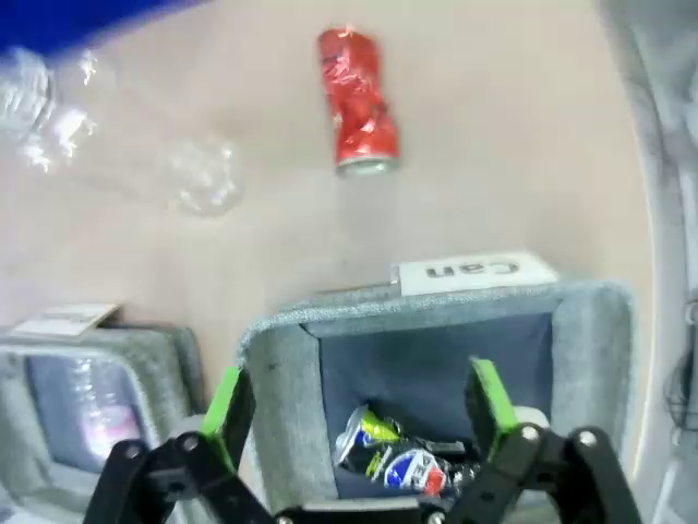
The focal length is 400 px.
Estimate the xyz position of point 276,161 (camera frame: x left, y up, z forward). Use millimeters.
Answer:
(65, 98, 343)

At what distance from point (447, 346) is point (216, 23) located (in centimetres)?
39.5

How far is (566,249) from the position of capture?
0.32 meters

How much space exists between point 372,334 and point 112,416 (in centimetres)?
29.4

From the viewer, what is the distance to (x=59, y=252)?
37.5cm

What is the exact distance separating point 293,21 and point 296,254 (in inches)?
9.21

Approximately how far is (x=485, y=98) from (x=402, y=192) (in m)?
0.12

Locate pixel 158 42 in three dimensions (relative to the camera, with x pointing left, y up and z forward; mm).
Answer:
(213, 255, 356)

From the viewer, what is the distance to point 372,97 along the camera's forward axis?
0.29 meters

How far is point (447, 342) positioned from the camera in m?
0.32

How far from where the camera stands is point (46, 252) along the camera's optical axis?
377 mm

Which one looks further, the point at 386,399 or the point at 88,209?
the point at 88,209

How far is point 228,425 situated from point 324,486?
0.27 metres

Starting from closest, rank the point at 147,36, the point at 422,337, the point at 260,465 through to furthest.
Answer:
the point at 260,465 < the point at 422,337 < the point at 147,36

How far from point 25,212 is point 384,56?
0.46 m

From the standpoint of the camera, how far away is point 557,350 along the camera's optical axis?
304 mm

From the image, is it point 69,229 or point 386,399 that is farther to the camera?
point 69,229

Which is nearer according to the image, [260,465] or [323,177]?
[260,465]

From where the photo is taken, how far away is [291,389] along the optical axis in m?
0.33

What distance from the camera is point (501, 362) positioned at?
0.32 meters

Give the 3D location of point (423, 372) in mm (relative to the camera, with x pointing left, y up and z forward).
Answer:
(-63, -86, 324)

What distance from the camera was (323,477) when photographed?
33.4 centimetres

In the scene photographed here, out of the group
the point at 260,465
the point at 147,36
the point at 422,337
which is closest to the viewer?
the point at 260,465
